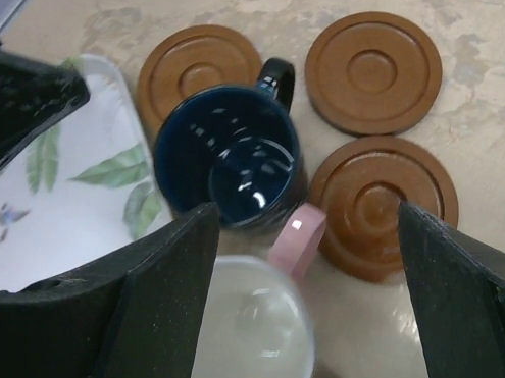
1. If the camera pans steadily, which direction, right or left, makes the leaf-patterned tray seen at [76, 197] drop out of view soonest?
right
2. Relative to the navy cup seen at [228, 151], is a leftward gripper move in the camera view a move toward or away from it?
toward
